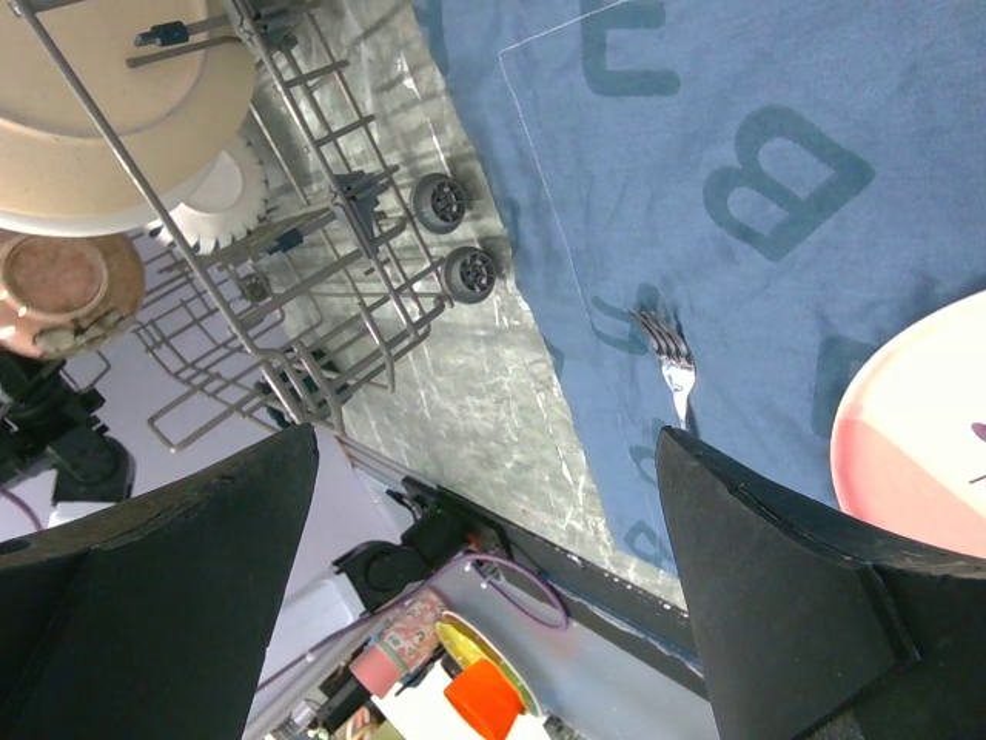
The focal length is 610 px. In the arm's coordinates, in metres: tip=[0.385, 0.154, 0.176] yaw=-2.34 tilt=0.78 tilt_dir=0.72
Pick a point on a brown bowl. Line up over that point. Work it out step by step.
Brown bowl: pixel (70, 292)
Going straight down, the gripper lands at: (786, 200)
Error right in the picture ≈ -0.408 m
Error up in the picture ≈ -0.162 m
Picture right, in the arm's axes = (cos(yaw), sin(yaw)) = (cos(-2.34), sin(-2.34)) = (-0.696, -0.718)
Picture up, in the arm's axes = (-sin(yaw), cos(yaw)) = (0.718, -0.696)
Move = error right · picture right + error up · picture up = -0.408 · (-0.696, -0.718) + (-0.162) · (0.718, -0.696) = (0.168, 0.406) m
Target = tip + move = (0.385, 0.154) + (0.168, 0.406) = (0.553, 0.560) m
Distance to move = √(0.168² + 0.406²) = 0.439 m
Lined up already (within 0.02 m)? 0.439 ≥ 0.02, so no
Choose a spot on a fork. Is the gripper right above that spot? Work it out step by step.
Fork: pixel (675, 358)
Going straight down, the gripper lands at: (786, 200)
Error right in the picture ≈ -0.026 m
Error up in the picture ≈ -0.105 m
Picture right, in the arm's axes = (cos(yaw), sin(yaw)) = (cos(-2.34), sin(-2.34)) = (-0.696, -0.718)
Picture up, in the arm's axes = (-sin(yaw), cos(yaw)) = (0.718, -0.696)
Move = error right · picture right + error up · picture up = -0.026 · (-0.696, -0.718) + (-0.105) · (0.718, -0.696) = (-0.057, 0.092) m
Target = tip + move = (0.385, 0.154) + (-0.057, 0.092) = (0.328, 0.246) m
Distance to move = √((-0.057)² + 0.092²) = 0.108 m
Lined up (within 0.02 m)? 0.108 ≥ 0.02, so no
